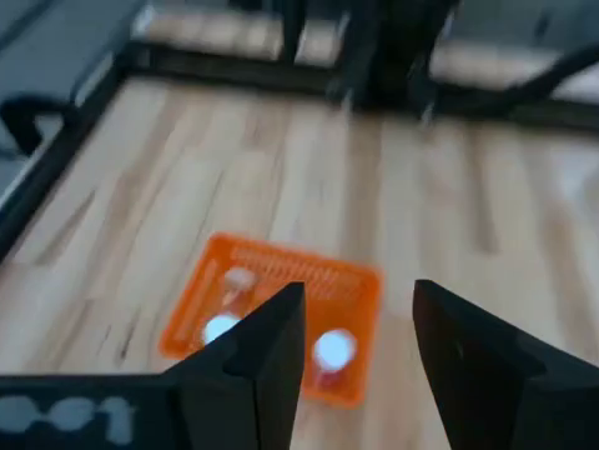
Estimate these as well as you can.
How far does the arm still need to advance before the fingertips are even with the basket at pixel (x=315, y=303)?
0.236 m forward.
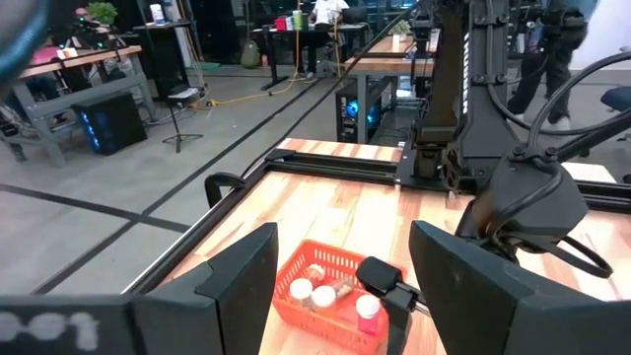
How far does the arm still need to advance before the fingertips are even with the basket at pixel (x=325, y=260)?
0.297 m forward.
